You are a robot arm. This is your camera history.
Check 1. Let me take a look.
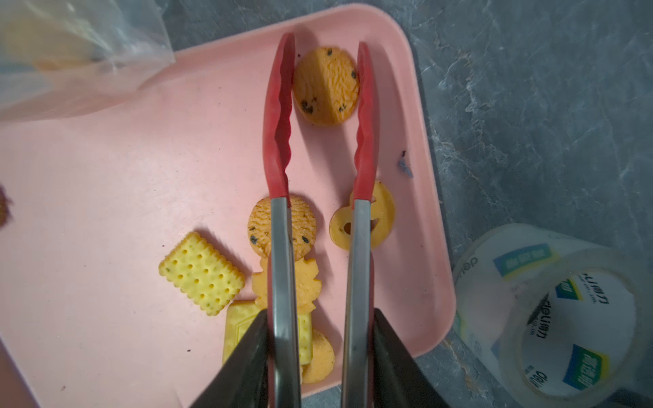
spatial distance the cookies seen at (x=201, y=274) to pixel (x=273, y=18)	15.4 cm.
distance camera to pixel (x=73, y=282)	14.7 cm.
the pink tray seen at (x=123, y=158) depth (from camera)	13.9 cm.
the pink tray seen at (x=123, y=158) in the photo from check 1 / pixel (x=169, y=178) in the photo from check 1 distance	2.8 cm.
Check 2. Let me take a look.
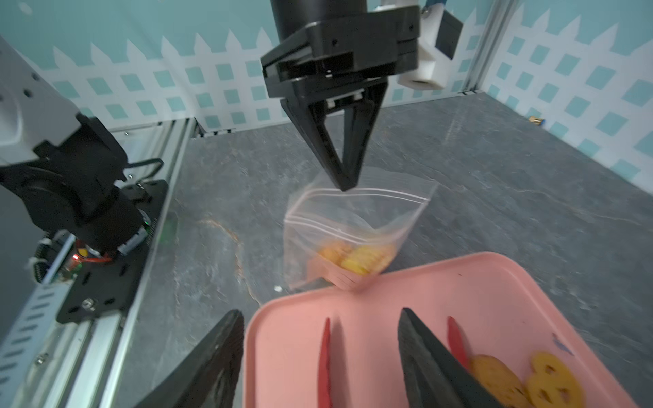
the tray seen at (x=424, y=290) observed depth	25.2 cm.
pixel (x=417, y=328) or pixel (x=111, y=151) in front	Pixel (x=417, y=328).
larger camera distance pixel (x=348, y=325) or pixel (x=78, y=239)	Pixel (x=78, y=239).
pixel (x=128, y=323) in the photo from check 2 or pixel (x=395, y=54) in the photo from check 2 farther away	Pixel (x=128, y=323) in the photo from check 2.
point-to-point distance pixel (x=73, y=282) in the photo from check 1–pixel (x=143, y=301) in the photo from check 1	4.3 cm.
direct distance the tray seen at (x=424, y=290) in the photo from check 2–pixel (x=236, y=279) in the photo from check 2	21.5 cm.
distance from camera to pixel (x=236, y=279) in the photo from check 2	27.2 cm.
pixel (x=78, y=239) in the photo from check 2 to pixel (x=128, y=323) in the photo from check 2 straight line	12.2 cm.
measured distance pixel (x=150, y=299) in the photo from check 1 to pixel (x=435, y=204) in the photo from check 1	19.9 cm.
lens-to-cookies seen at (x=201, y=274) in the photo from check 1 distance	14.5 cm.
